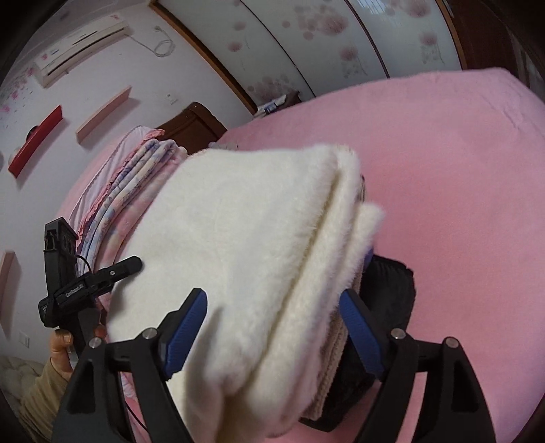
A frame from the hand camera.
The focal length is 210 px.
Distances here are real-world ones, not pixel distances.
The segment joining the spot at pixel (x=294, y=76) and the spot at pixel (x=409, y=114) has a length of 139.1 cm.
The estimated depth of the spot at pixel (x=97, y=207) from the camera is 48.8 cm.
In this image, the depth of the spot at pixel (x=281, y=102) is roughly 146.3 cm.
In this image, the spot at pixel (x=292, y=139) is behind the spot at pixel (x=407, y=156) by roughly 39.8 cm.
